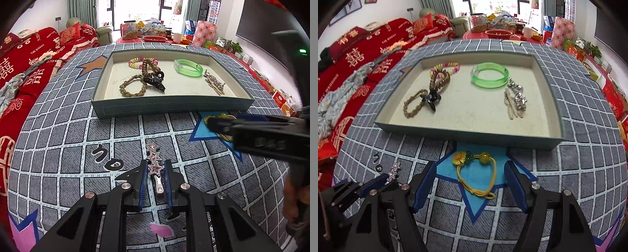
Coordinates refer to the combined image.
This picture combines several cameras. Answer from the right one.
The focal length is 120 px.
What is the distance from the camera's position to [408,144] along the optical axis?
6.62 inches

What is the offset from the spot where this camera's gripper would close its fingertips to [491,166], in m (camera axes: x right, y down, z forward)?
(0.024, 0.004, 0.007)

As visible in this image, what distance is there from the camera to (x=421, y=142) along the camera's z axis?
167mm

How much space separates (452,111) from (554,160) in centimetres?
16.3

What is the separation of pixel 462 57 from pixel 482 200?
284 mm

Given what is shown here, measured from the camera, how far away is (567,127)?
141 mm

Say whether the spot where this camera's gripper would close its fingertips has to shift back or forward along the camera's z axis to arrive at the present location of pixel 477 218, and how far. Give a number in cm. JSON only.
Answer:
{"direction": "back", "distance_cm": 2.2}

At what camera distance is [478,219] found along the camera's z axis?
10.6 cm

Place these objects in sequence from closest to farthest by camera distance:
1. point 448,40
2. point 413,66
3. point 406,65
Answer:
point 413,66, point 406,65, point 448,40

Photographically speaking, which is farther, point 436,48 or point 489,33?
point 489,33

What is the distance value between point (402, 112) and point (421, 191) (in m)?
0.18

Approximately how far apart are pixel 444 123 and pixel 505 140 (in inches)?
3.64

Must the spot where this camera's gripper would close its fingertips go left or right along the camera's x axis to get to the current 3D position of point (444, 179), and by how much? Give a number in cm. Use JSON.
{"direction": "left", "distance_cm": 3.2}

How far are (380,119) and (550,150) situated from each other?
0.28 m

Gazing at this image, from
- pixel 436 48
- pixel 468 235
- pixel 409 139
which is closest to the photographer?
pixel 468 235

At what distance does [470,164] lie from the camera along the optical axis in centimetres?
14.1

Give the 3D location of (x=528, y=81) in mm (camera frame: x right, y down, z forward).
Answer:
(116, -100, 199)

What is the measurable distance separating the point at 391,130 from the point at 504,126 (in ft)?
0.60

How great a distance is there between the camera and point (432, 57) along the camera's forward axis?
9.97 inches

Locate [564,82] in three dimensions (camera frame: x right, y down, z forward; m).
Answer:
(0.220, -0.115, 0.193)

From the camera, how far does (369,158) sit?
16.7 centimetres

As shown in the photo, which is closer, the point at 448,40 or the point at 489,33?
the point at 489,33

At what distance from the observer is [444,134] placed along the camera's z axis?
0.14 meters

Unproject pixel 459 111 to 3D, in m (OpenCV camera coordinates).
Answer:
(-0.016, -0.033, 0.181)

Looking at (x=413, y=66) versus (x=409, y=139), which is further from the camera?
(x=413, y=66)

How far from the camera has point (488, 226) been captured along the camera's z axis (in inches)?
3.95

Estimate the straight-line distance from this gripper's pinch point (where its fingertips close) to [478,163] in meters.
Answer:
0.01
